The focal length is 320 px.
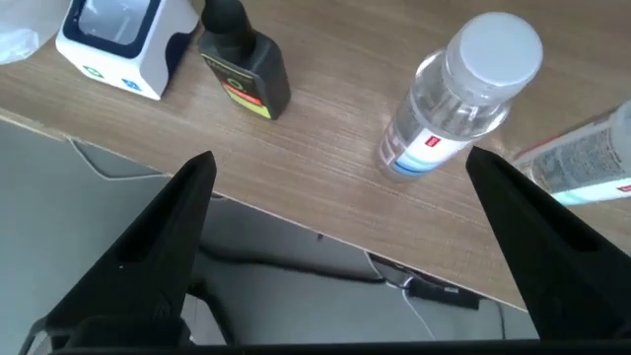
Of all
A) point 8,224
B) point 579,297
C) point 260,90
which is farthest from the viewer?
point 8,224

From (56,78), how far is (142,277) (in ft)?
1.306

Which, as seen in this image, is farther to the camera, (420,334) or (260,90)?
(420,334)

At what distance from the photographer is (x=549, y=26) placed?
365 millimetres

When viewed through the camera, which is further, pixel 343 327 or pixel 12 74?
pixel 343 327

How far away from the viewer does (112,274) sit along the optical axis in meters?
0.071

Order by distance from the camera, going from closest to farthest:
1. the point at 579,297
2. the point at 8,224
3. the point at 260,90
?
1. the point at 579,297
2. the point at 260,90
3. the point at 8,224

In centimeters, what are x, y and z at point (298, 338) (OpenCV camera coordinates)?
(-6.2, 51.8, 103.1)

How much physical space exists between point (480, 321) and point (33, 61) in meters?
1.234

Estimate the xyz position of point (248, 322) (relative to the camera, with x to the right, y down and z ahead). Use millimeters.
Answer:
(-222, 474, 1043)

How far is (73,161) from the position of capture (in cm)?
101.8

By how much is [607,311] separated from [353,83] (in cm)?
32.1

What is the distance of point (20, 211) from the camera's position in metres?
1.005

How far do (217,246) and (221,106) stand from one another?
0.814 meters

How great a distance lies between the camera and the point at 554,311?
3.14 inches

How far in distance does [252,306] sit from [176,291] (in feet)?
3.472

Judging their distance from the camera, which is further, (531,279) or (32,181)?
(32,181)

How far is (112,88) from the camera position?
0.353 metres

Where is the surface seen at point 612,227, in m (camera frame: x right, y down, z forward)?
(0.299, 0.051, 0.328)

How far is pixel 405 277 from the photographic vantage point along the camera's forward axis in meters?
1.054

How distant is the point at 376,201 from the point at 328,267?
2.592 ft

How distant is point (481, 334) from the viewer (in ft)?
3.361

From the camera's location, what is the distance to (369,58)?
14.24 inches
